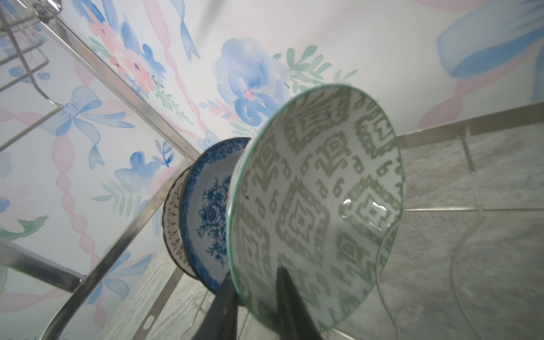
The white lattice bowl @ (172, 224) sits 10.6 centimetres from the gripper's fingertips.
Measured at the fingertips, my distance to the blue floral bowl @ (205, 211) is 8.0 centimetres.
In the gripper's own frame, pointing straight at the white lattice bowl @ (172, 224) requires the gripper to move down.
